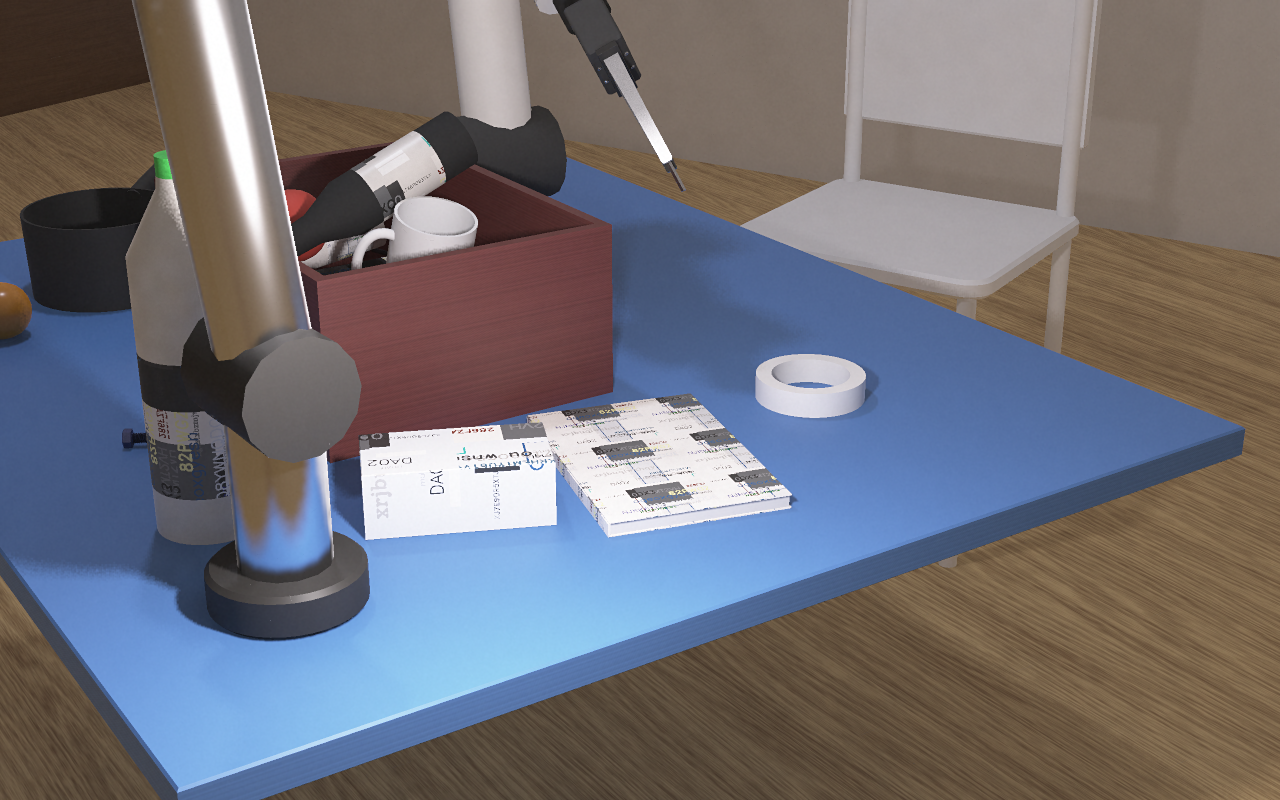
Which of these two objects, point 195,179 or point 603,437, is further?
point 603,437

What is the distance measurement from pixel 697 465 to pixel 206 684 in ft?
1.598

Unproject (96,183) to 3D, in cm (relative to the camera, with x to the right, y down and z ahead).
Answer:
(-145.1, -57.8, 471.8)

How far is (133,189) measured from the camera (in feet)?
6.741

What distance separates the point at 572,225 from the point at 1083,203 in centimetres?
289.9

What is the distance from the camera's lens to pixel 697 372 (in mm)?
1773

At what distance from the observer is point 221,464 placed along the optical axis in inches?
55.25

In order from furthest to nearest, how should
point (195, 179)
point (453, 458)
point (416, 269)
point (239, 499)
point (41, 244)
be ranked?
point (41, 244) > point (416, 269) > point (453, 458) > point (239, 499) > point (195, 179)

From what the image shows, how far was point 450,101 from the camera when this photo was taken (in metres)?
5.348

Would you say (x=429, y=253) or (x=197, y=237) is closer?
(x=197, y=237)

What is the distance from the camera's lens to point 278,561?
4.213 ft

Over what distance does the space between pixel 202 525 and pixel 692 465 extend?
41.6 cm

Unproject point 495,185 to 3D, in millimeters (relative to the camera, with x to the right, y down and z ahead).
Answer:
(-148, -220, 1811)

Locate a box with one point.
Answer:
(457, 480)

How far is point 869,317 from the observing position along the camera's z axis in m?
1.924

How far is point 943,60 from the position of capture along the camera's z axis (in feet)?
9.358

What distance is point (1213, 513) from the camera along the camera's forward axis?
2.865 meters

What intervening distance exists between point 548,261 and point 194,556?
43.4cm
